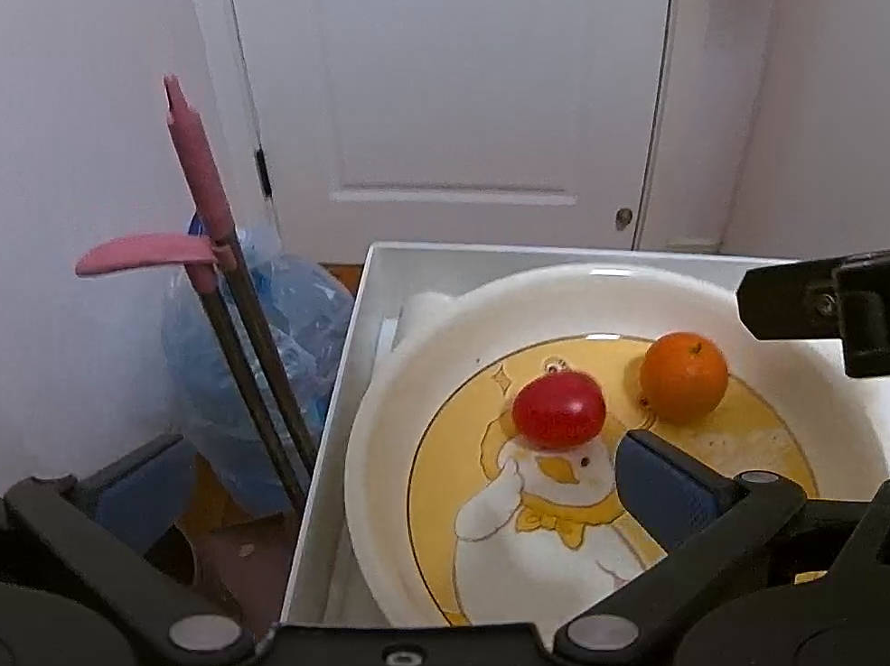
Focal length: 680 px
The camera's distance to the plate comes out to 0.230 m.
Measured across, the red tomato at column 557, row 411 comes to 0.034 m.
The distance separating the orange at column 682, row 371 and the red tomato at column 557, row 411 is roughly 0.053 m.
